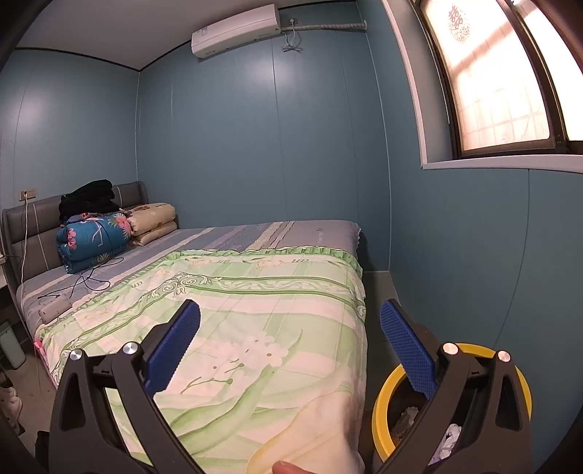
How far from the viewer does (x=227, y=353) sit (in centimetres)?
41.6

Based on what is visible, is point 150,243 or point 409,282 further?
point 150,243

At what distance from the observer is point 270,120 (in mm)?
1741

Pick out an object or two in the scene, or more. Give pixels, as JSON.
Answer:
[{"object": "bed", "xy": [292, 236]}]

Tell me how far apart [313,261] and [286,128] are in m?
1.358

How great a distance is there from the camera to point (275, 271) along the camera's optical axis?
2.593 ft

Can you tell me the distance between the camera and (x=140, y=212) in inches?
67.58

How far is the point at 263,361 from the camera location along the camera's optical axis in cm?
37.3

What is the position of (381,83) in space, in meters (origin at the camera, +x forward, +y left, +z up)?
(1.333, -0.694, 1.190)

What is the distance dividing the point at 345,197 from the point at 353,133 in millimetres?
528

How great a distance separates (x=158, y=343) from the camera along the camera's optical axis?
0.072 meters

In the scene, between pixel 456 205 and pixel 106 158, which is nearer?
pixel 456 205

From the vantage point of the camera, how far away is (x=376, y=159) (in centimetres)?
162.1

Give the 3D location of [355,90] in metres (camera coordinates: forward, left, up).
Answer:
(1.499, -0.526, 1.203)

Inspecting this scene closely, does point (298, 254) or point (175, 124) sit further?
point (175, 124)

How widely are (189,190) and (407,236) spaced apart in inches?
79.58

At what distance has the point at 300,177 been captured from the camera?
181.6cm

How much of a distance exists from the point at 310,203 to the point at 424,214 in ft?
3.527
